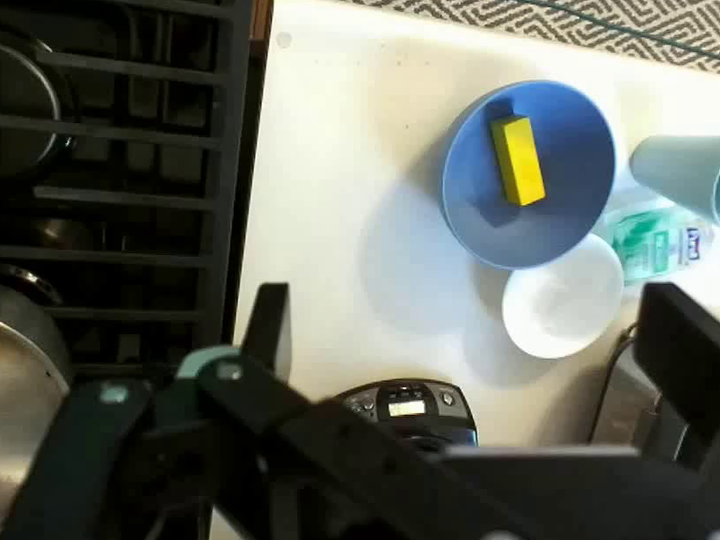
How far would I have to move to get from the grates at (147, 254) to the blue bowl at (568, 176) in a straight line in cm? Number only.
37.0
need width of the blue bowl at (568, 176)
(in cm) Number only.
14.4
How far is the grates at (147, 254) from where the picture was taken in cm? Number only.
52.7
